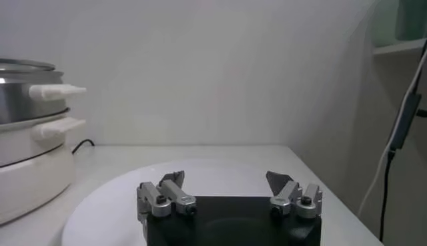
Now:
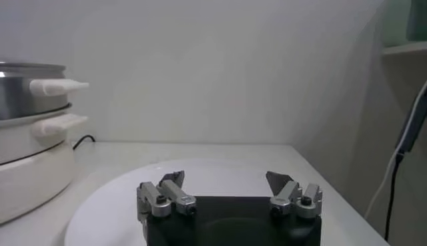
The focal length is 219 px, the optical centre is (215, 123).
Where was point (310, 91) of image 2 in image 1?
[304, 91]
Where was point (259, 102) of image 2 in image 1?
[254, 104]
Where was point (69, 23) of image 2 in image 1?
[68, 31]
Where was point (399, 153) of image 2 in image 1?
[391, 150]
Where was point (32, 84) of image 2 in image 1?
[31, 89]
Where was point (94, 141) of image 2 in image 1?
[93, 145]
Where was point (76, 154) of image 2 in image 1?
[75, 157]
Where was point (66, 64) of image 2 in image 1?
[63, 68]
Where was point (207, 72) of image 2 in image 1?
[203, 75]
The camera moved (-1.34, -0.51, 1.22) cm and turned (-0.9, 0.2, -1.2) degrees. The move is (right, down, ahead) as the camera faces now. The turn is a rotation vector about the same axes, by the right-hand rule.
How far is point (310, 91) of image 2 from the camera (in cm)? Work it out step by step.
In image 1: (304, 91)
Lens distortion: small
With the camera's turn undone = (304, 91) rotated by (0.9, -0.2, 1.2) degrees = (304, 89)
Disparity in x = 304 - 310 = -6 px, too small to triangulate
Depth by eye ≈ 63.8 cm
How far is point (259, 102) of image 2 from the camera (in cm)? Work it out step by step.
In image 1: (254, 104)
Lens distortion: small
With the camera's turn undone = (254, 104) rotated by (0.9, -0.2, 1.2) degrees = (254, 101)
Disparity in x = 254 - 259 = -5 px, too small to triangulate
Depth by eye ≈ 64.3 cm
